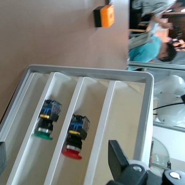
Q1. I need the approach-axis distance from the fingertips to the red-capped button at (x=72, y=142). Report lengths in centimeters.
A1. Still 15.2 cm.

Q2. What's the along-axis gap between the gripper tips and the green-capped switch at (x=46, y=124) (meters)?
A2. 0.178 m in the pointing direction.

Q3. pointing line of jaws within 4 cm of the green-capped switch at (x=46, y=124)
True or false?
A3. false

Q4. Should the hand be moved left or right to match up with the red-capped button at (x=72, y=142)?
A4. Right, as far as I can tell.

